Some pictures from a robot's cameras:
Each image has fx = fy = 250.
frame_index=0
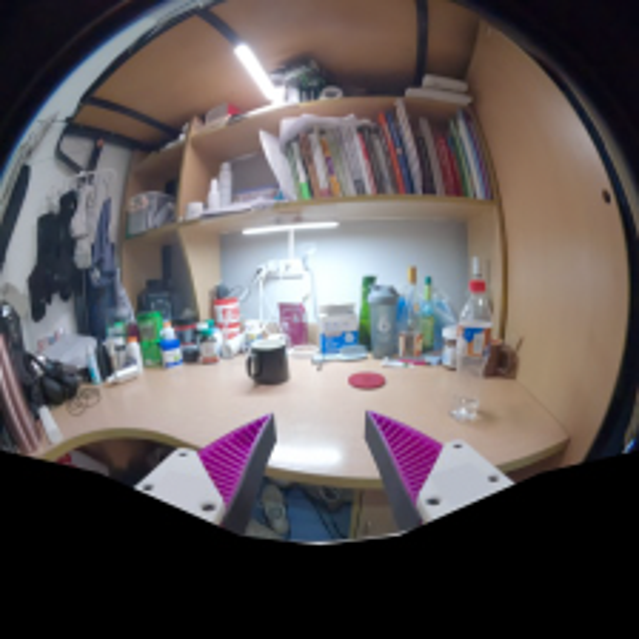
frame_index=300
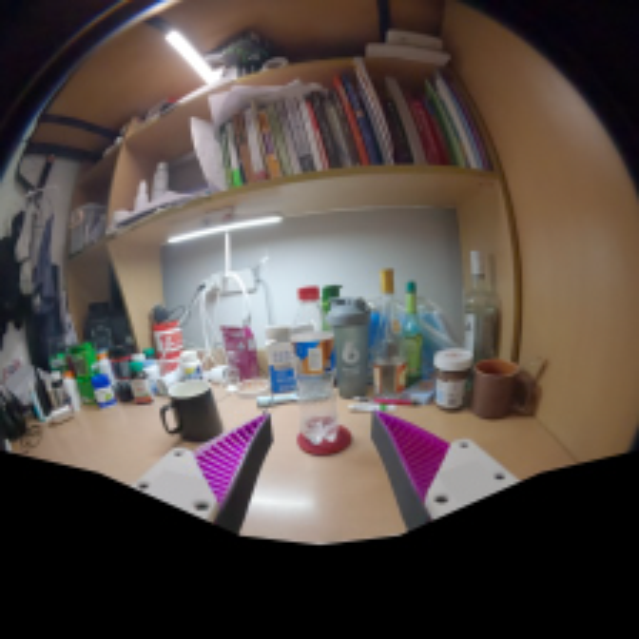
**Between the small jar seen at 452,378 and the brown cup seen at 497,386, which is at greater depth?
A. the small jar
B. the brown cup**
A.

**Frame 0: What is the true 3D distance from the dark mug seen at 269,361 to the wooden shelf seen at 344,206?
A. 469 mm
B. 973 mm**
A.

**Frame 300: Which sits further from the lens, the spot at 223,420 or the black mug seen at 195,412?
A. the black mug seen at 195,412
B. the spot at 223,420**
B.

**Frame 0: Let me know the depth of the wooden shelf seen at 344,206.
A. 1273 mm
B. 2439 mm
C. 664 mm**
C.

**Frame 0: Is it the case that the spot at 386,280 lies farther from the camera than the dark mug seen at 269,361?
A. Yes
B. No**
A.

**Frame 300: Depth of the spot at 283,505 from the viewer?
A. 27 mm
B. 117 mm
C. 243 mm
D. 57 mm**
C.

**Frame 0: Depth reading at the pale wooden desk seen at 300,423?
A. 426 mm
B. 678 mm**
A.

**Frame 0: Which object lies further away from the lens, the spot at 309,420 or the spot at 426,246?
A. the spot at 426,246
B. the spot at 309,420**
A.

